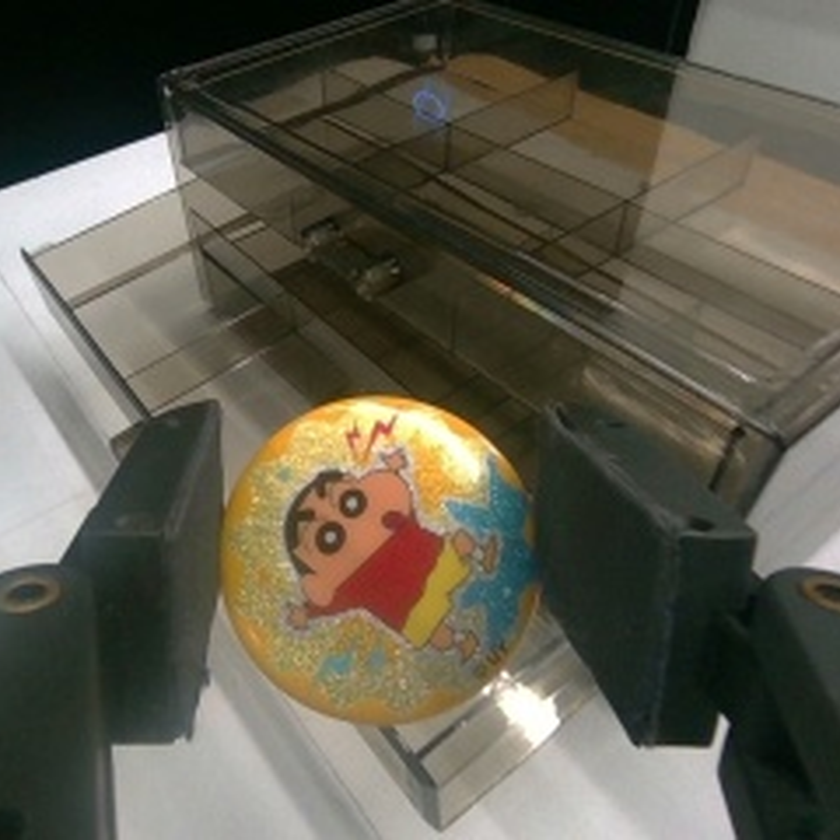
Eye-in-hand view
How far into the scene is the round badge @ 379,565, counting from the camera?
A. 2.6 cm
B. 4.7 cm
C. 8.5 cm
C
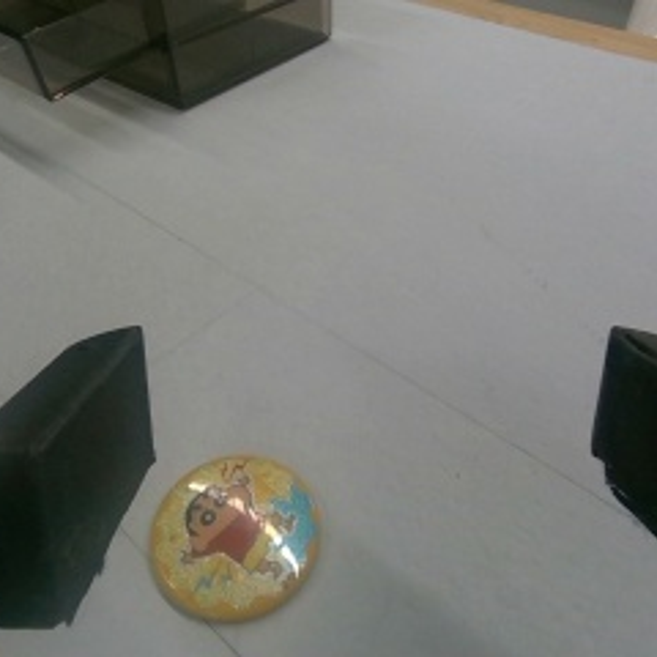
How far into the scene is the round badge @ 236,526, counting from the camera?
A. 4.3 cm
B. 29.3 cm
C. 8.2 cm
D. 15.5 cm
D
